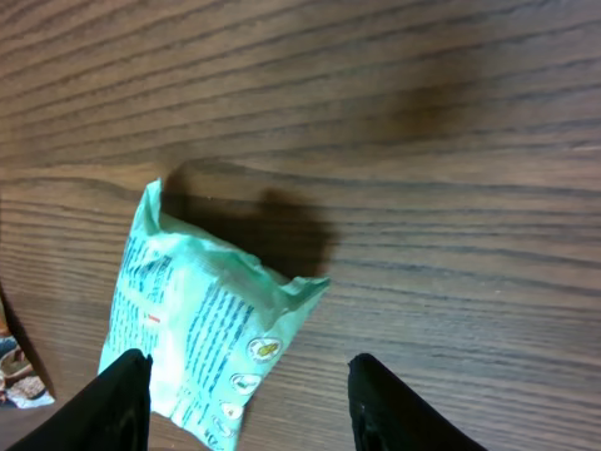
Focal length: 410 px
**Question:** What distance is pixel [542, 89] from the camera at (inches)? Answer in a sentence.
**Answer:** The distance between the lens and pixel [542, 89] is 4.6 inches.

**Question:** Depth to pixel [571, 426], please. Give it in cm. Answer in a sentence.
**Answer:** Along the camera's viewing axis, pixel [571, 426] is 15.7 centimetres out.

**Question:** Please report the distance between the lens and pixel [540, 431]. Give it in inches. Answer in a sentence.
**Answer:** The distance from the camera to pixel [540, 431] is 6.3 inches.

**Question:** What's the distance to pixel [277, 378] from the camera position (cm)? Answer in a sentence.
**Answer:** The distance between the lens and pixel [277, 378] is 18.6 centimetres.

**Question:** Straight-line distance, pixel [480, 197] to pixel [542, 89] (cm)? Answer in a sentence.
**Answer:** The estimated distance from pixel [542, 89] to pixel [480, 197] is 3.4 centimetres.

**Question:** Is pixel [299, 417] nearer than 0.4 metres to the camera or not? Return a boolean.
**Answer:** True

